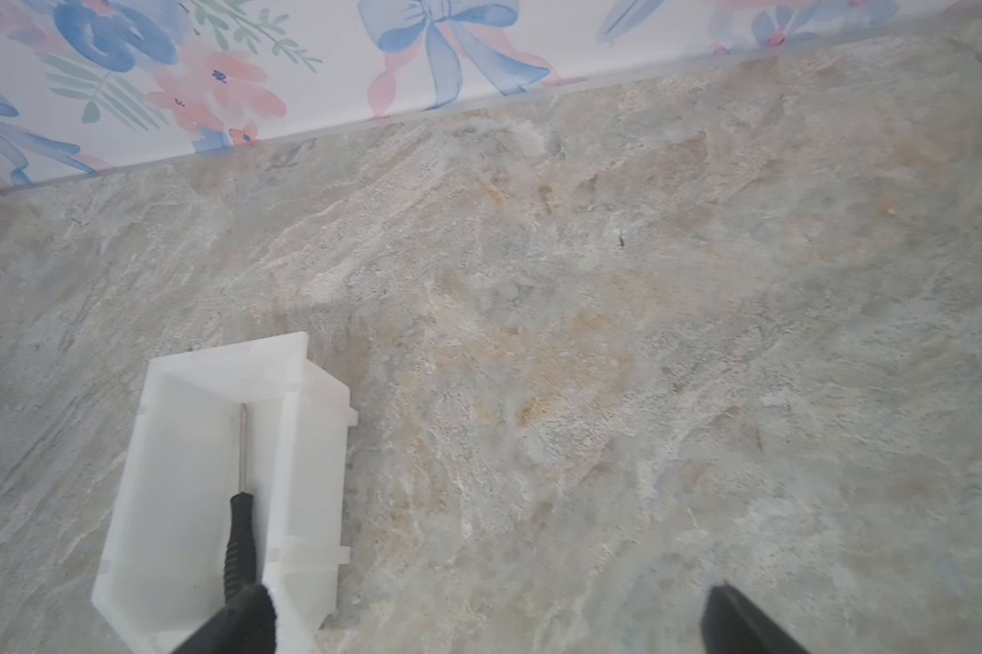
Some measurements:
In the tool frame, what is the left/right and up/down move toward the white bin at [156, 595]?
left 22.1 centimetres / down 16.7 centimetres
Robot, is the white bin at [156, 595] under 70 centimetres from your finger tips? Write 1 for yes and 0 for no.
1
